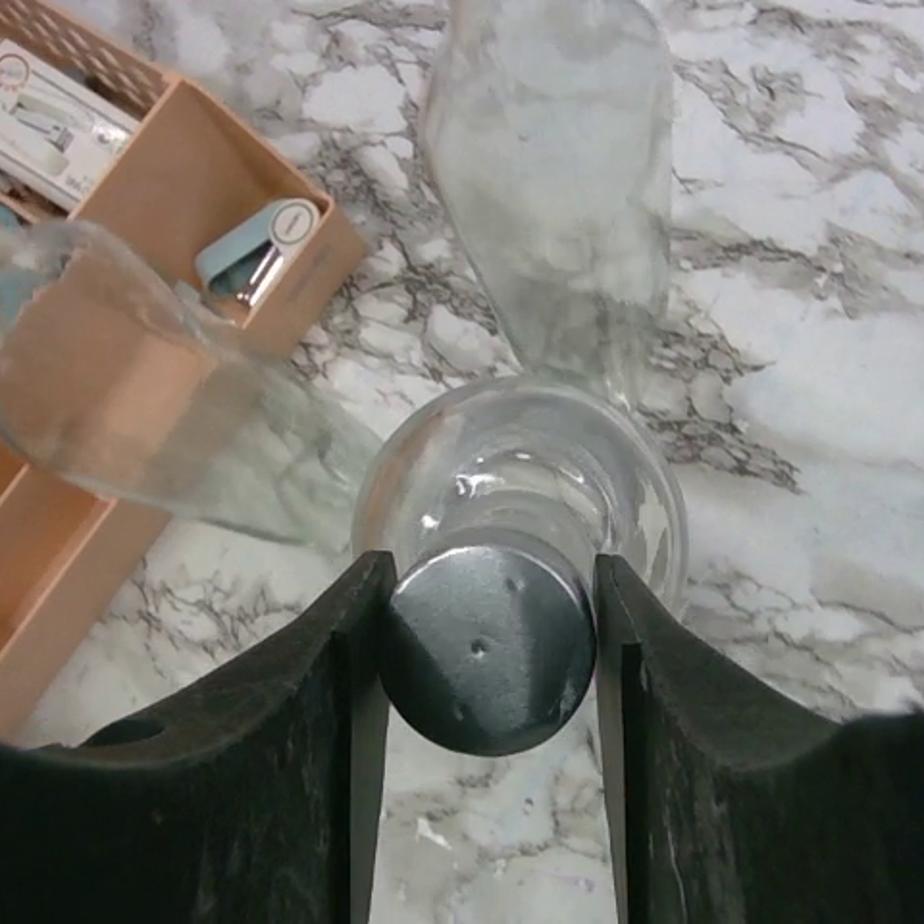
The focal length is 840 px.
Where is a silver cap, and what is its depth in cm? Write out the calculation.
Position in the image: (487, 643)
Endpoints: (472, 754), (504, 531)
Apparent size = sqrt((504 - 472)^2 + (754 - 531)^2) = 225 px
True size ≈ 3.3 cm
Depth = focal length * true size / apparent size = 840 * 3.3 / 225 = 12.3 cm
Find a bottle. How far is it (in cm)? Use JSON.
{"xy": [120, 385], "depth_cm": 19.5}
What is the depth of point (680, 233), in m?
0.383
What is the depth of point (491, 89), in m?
0.181
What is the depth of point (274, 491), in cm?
28.6
